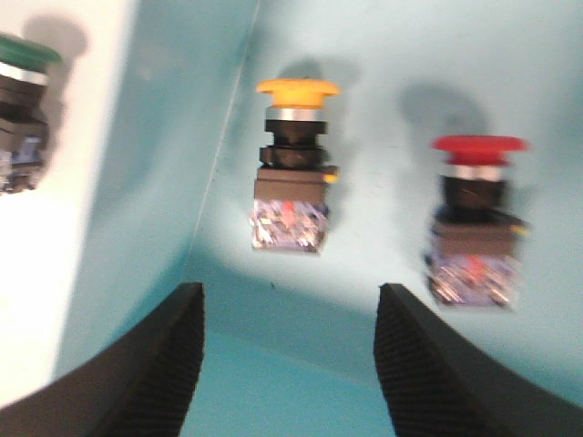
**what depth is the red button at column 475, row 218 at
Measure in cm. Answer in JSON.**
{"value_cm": 19.5}

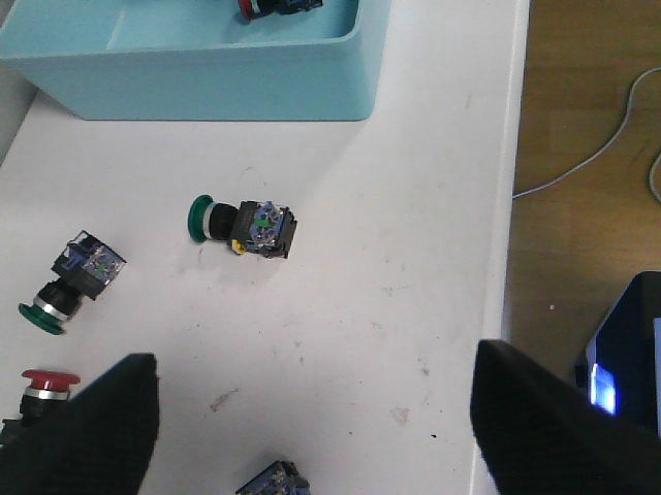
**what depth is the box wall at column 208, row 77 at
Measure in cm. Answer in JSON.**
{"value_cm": 37.7}

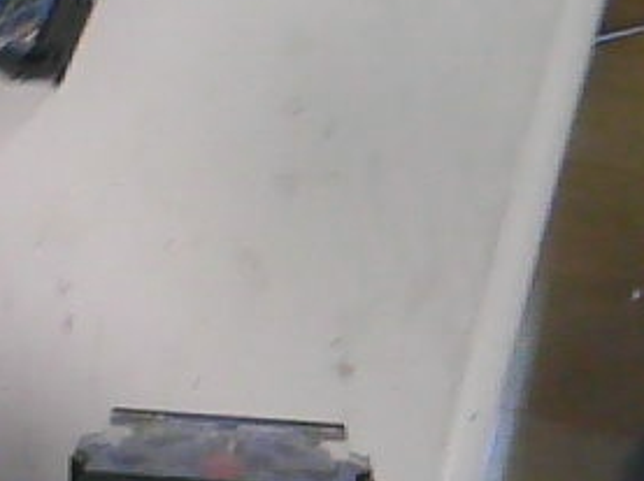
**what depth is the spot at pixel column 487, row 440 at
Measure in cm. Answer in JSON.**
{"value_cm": 31.9}

